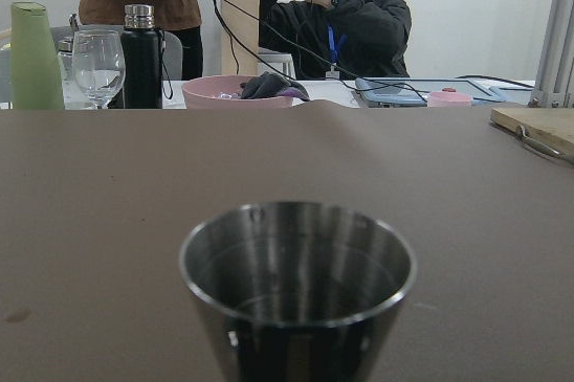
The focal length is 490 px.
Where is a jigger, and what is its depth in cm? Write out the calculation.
Pixel: (300, 285)
Edge pixels: (193, 293), (406, 293)
Apparent size = 406 - 193 = 213 px
Physical size ≈ 6.1 cm
Depth = focal length × physical size / apparent size = 490 × 6.1 / 213 = 14.0 cm
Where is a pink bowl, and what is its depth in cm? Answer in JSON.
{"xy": [201, 97], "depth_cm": 77.1}
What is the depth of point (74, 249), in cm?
32.5
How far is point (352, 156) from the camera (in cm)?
50.6
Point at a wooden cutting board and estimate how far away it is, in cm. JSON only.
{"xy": [555, 128], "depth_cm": 55.9}
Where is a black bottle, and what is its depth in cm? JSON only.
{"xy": [140, 39], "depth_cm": 83.7}
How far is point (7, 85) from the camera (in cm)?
75.9
